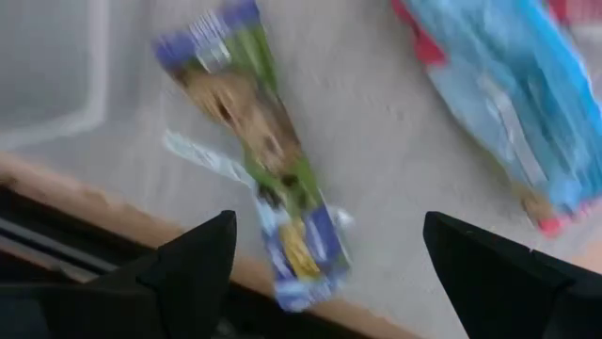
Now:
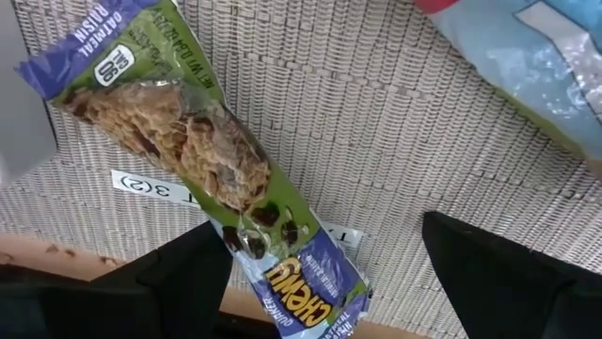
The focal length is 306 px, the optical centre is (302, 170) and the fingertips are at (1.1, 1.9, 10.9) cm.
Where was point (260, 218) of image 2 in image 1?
[285, 182]
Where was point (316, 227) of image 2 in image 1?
[321, 202]
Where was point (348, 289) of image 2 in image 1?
[333, 260]
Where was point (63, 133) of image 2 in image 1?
[144, 98]
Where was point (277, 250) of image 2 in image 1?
[290, 210]
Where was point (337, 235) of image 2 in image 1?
[332, 215]
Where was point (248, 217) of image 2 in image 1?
[279, 179]
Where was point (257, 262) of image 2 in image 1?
[274, 214]
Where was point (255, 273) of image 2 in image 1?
[271, 222]
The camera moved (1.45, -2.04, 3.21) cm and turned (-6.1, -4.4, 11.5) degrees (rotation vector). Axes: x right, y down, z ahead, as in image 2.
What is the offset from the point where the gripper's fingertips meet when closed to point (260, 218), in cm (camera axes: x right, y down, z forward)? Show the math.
In image 1: (285, 182)
Lens distortion: small
With the camera's turn undone = (285, 182) rotated by (6.1, 4.4, -11.5) degrees = (308, 150)
Shift in y = 150 - 218 = -68 px
Pixels from centre = 150 - 170 = -20 px
Depth = (focal length · move down - pixels from centre · move ahead) / shift = (306 · (-2.04) - (-20) · 3.21) / (-68) = (-624.24 - (-64.2)) / (-68) = -560.04 / (-68) = 8.2 cm
Right of the camera = (x - centre x) · depth / focal length = (260 - 302) · 8.2 / 306 = -1.1 cm
Down from the camera = (y - centre y) · depth / focal length = (218 - 170) · 8.2 / 306 = 1.3 cm
From the fingertips = (right, down, depth) - fingertips = (-1.1, 1.3, 8.2) - (1.1, 1.9, 10.9) = (-2.2, -0.6, -2.7) cm
Is that point where the fingertips would close? maybe
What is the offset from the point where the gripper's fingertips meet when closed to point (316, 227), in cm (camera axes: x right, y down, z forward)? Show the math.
In image 1: (321, 202)
Lens distortion: small
With the camera's turn undone = (321, 202) rotated by (6.1, 4.4, -11.5) degrees = (347, 163)
Shift in y = 163 - 227 = -64 px
Pixels from centre = 163 - 170 = -7 px
Depth = (focal length · move down - pixels from centre · move ahead) / shift = (306 · (-2.04) - (-7) · 3.21) / (-64) = (-624.24 - (-22.47)) / (-64) = -601.77 / (-64) = 9.4 cm
Right of the camera = (x - centre x) · depth / focal length = (316 - 302) · 9.4 / 306 = 0.4 cm
Down from the camera = (y - centre y) · depth / focal length = (227 - 170) · 9.4 / 306 = 1.8 cm
From the fingertips = (right, down, depth) - fingertips = (0.4, 1.8, 9.4) - (1.1, 1.9, 10.9) = (-0.7, -0.1, -1.5) cm
Is that point where the fingertips would close? yes
